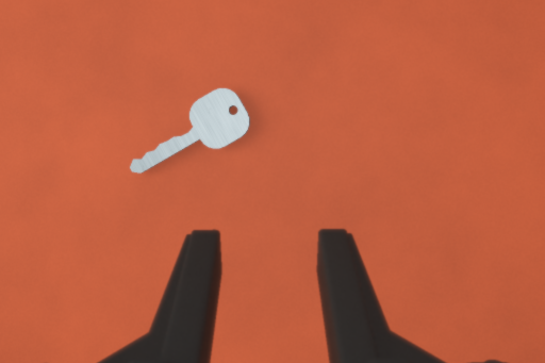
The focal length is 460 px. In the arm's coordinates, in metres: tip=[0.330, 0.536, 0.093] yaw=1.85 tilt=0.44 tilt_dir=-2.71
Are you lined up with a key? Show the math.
Key: pixel (204, 128)
Spot straight below the gripper: (285, 195)
Offset right in the image ≈ -0.033 m
Offset up in the image ≈ 0.028 m
Image right, in the arm's axes = (cos(yaw), sin(yaw)) = (cos(1.85), sin(1.85)) = (-0.276, 0.961)
Image up, in the arm's axes = (-sin(yaw), cos(yaw)) = (-0.961, -0.276)
Move = offset right × image right + offset up × image up = -0.033 × (-0.276, 0.961) + 0.028 × (-0.961, -0.276) = (-0.018, -0.039) m
Target = tip + move = (0.330, 0.536) + (-0.018, -0.039) = (0.312, 0.497) m
Length of the move = √((-0.018)² + (-0.039)²) = 0.043 m
Lined up (within 0.02 m)? 0.043 ≥ 0.02, so no
